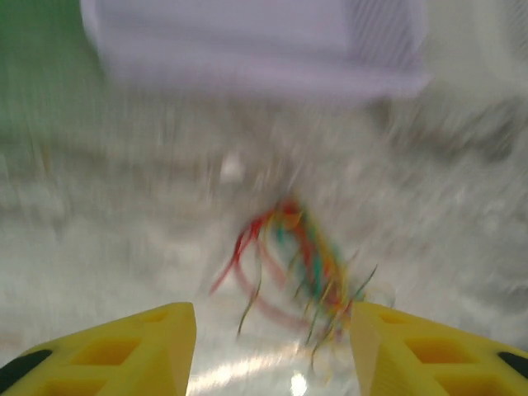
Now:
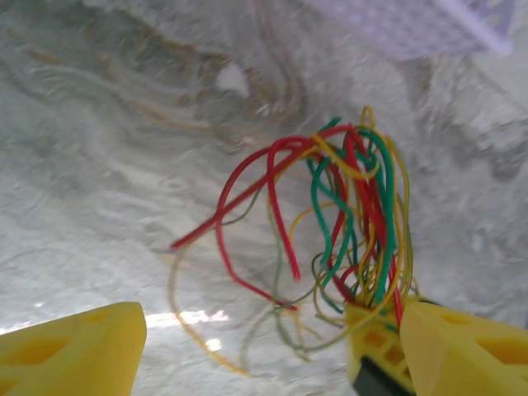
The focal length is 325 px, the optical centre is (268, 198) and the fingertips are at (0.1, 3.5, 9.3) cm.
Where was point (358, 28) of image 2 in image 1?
[311, 98]
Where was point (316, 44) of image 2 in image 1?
[286, 118]
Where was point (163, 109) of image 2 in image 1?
[190, 207]
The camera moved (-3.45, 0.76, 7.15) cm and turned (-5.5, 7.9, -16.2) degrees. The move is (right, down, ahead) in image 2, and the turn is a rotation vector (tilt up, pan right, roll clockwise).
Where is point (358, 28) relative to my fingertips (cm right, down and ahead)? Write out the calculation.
In image 1: (311, 98)
Lens distortion: small
With the camera's turn undone = (311, 98) rotated by (5.5, -7.9, 16.2) degrees = (298, 75)
Parallax in x = 298 - 358 = -60 px
Pixels from centre = 298 - 268 = 30 px
Depth = (focal length × move right - pixels from centre × move ahead) / parallax = (325 × (-3.45) - 30 × 7.15) / (-60) = (-1121.25 - 214.5) / (-60) = -1335.75 / (-60) = 22.3 cm
Right of the camera ≈ 6.3 cm
Down from the camera ≈ -11.9 cm
Offset = (right, down, depth) - fingertips = (6.3, -11.9, 22.3) - (0.1, 3.5, 9.3) = (6.2, -15.4, 13.0) cm
Is that point where the fingertips would close? no
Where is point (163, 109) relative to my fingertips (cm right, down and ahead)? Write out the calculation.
In image 1: (190, 207)
Lens distortion: small
With the camera's turn undone = (190, 207) rotated by (5.5, -7.9, 16.2) degrees = (146, 146)
Parallax in y = 146 - 109 = 37 px
Pixels from centre = 146 - 198 = -52 px
Depth = (focal length × move down - pixels from centre × move ahead) / parallax = (325 × 0.76 - (-52) × 7.15) / 37 = (247 - (-371.8)) / 37 = 618.8 / 37 = 16.7 cm
Right of the camera = (x - centre x) × depth / focal length = (163 - 268) × 16.7 / 325 = -5.4 cm
Down from the camera = (y - centre y) × depth / focal length = (109 - 198) × 16.7 / 325 = -4.6 cm
Offset = (right, down, depth) - fingertips = (-5.4, -4.6, 16.7) - (0.1, 3.5, 9.3) = (-5.5, -8.1, 7.4) cm
Is that point where the fingertips would close? no
